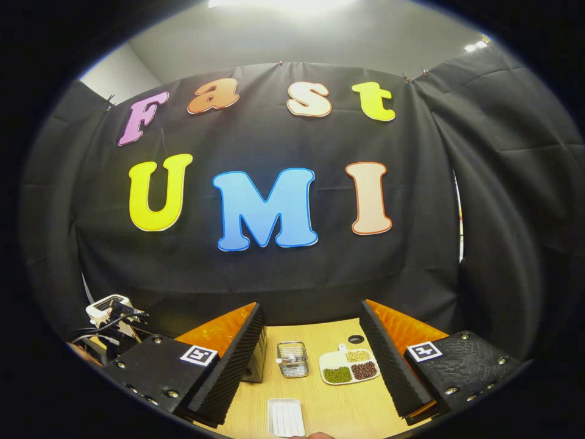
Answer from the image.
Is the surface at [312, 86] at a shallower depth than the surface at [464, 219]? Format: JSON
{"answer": false}
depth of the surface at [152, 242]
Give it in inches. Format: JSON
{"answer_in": 23.4}
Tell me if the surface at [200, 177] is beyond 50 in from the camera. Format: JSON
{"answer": false}
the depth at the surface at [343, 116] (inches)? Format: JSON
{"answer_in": 26.6}
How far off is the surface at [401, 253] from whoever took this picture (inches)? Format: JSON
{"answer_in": 26.7}
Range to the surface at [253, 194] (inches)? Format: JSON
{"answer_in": 25.6}
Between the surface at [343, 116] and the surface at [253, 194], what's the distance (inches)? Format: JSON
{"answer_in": 20.0}
